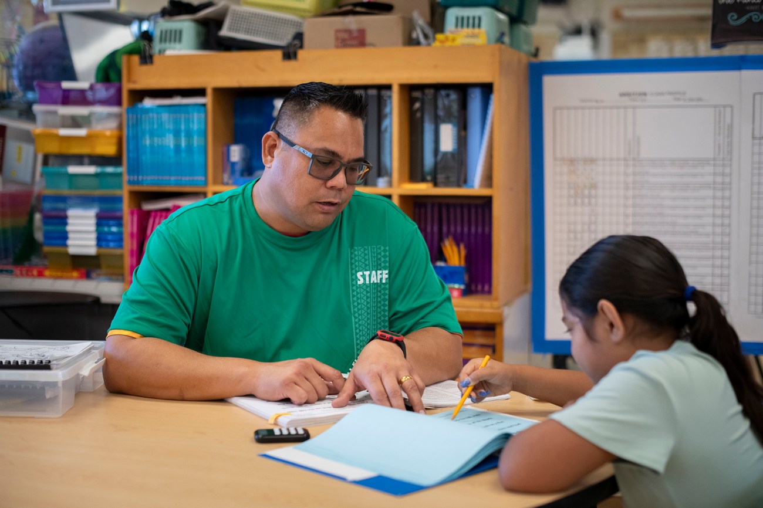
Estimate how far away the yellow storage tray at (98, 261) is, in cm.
351.4
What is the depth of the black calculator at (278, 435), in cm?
126.2
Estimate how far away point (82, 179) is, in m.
3.436
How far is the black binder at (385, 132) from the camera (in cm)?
304.7
